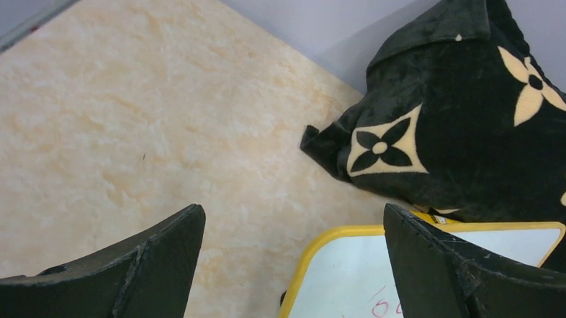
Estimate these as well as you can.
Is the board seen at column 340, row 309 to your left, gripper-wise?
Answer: No
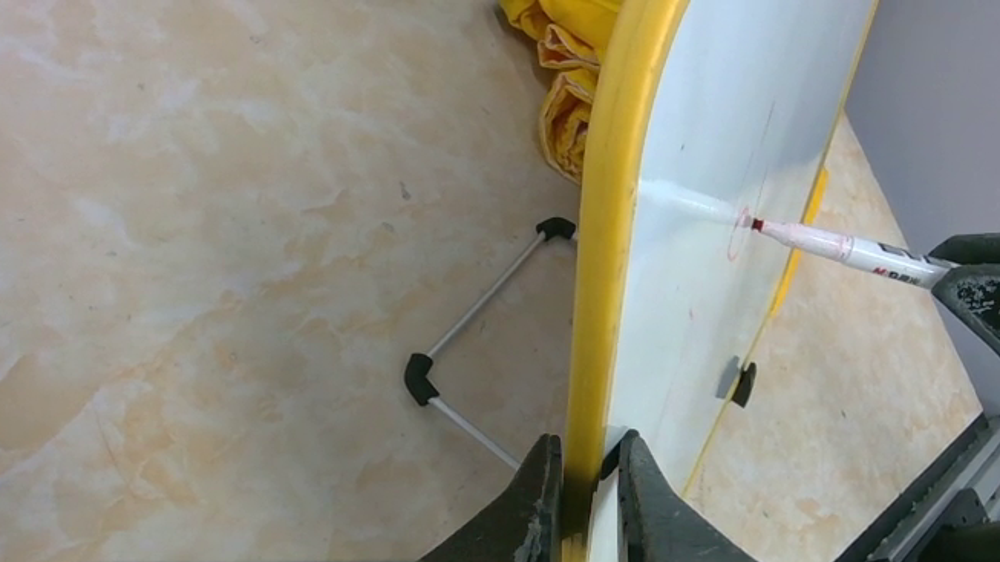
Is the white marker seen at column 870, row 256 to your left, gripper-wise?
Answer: No
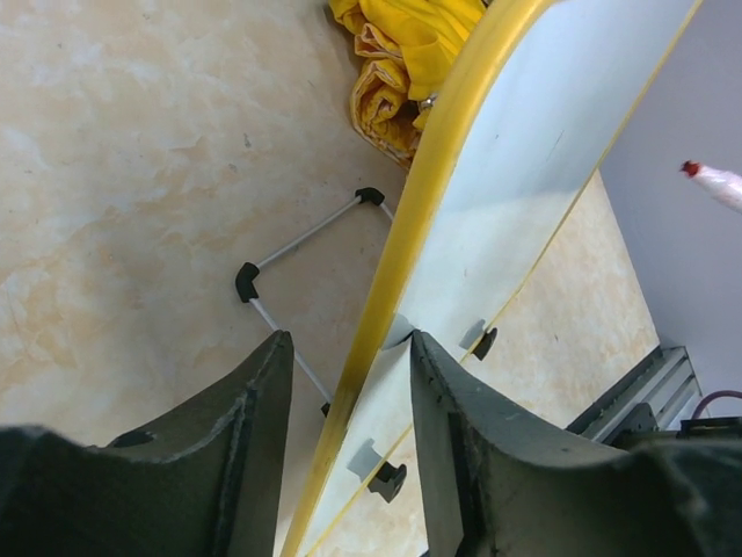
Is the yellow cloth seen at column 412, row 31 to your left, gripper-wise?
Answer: No
